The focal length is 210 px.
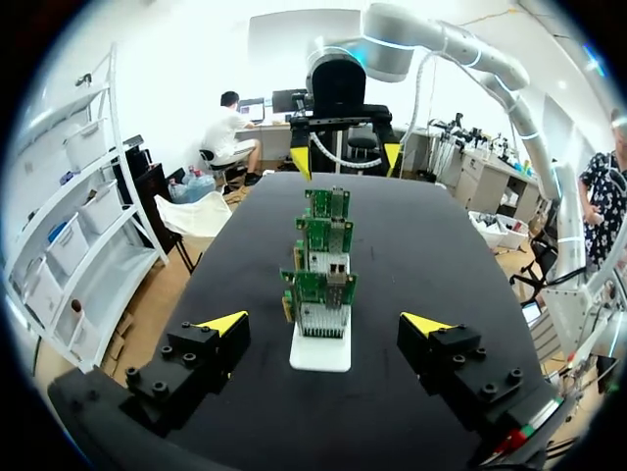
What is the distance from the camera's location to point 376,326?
11.11 inches

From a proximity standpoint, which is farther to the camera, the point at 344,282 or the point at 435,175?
the point at 435,175

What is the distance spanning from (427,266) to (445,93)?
3022mm

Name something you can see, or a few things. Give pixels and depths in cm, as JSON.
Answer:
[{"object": "cards", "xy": [337, 203], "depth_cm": 28.9}]

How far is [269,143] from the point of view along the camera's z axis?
2.790 m

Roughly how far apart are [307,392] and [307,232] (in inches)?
7.88

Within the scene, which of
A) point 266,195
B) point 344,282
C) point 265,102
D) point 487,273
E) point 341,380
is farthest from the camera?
point 265,102

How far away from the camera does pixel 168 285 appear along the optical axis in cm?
117.6

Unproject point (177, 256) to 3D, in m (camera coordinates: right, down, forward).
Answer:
(-1.216, 0.138, 1.412)

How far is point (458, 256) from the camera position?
15.57 inches

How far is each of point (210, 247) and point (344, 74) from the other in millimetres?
414

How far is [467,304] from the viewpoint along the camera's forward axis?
0.980 feet

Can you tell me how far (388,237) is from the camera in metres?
0.444

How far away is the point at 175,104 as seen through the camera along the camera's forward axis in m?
1.536

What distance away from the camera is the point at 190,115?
184.0 centimetres

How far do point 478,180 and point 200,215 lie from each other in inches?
89.61

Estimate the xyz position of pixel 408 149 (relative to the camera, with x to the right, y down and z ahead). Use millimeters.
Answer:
(1191, -1268, 2524)

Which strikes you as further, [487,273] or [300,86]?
[300,86]
